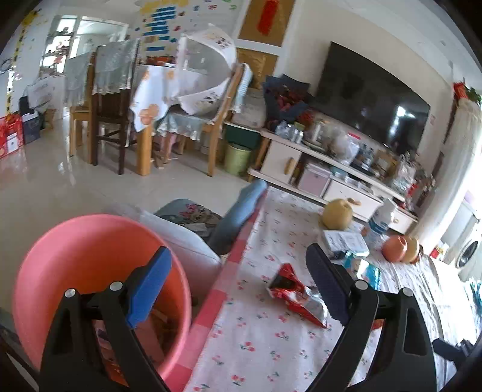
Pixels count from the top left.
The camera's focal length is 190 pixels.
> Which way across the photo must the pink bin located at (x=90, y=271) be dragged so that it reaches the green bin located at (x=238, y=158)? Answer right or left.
right
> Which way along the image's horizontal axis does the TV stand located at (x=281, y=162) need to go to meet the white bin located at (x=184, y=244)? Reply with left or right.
left
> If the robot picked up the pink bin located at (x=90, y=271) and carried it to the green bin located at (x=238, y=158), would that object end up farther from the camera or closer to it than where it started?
farther
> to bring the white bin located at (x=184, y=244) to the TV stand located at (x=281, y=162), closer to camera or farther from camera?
farther
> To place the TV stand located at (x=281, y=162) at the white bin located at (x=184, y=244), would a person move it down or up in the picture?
down
